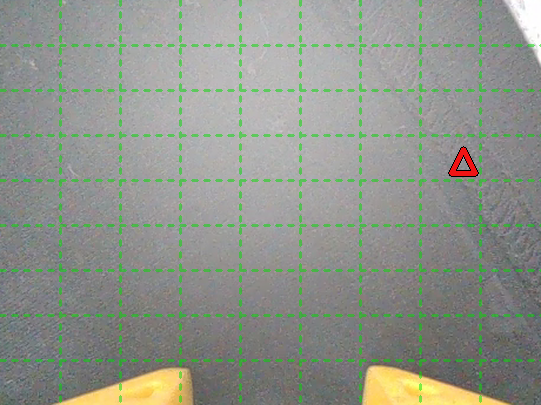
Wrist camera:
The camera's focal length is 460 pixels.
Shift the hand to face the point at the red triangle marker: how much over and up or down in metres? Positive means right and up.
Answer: (0.032, 0.045)
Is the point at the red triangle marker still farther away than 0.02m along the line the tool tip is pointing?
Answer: No
